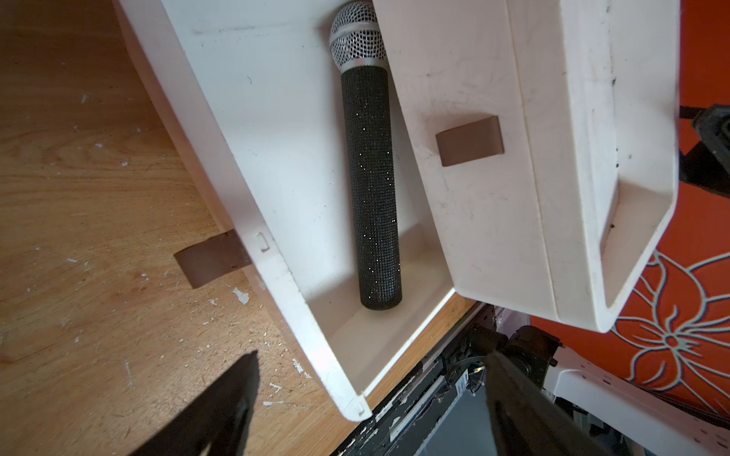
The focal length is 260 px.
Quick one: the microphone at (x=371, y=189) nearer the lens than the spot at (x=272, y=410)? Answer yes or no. Yes
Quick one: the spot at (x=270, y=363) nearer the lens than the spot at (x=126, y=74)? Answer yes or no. No
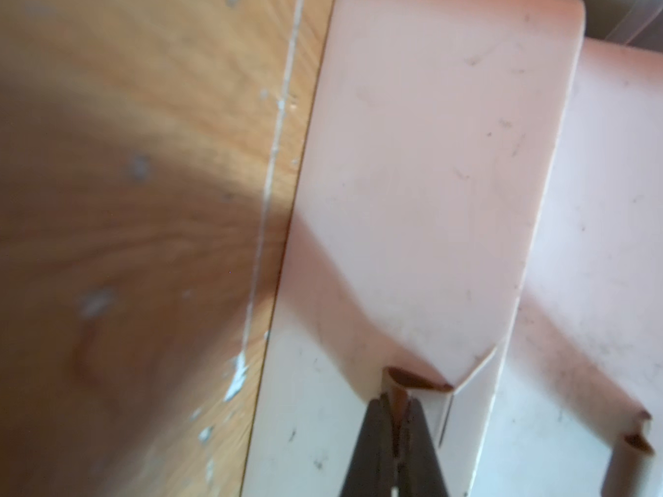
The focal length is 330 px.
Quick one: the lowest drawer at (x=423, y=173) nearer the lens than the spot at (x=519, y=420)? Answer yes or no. Yes
